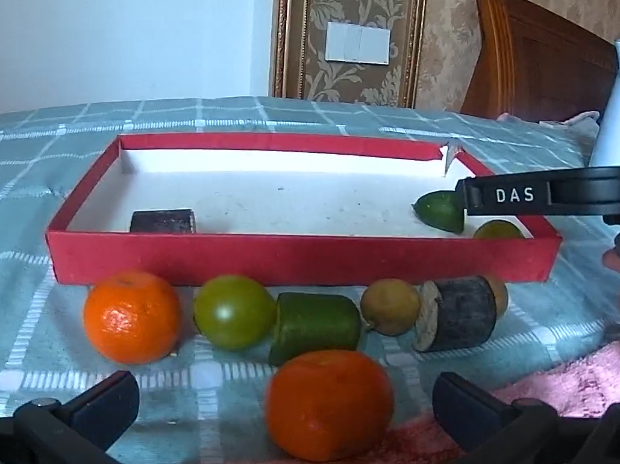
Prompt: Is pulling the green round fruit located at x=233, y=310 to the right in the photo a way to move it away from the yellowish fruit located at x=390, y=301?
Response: no

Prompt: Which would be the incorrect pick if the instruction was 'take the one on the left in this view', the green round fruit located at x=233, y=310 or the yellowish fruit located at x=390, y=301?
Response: the yellowish fruit

